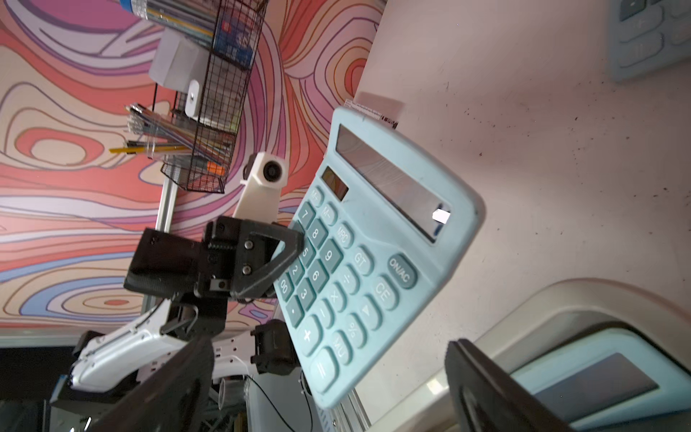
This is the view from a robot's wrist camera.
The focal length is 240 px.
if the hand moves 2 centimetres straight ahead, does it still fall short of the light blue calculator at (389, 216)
Yes.
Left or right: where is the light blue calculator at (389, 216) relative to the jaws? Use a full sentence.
With the gripper as reference, the light blue calculator at (389, 216) sits to the right.
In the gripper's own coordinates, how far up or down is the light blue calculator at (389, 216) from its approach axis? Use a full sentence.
In the tool frame, the vertical correction needed to align with the light blue calculator at (389, 216) is 2.8 centimetres up.
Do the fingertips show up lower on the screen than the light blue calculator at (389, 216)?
Yes.
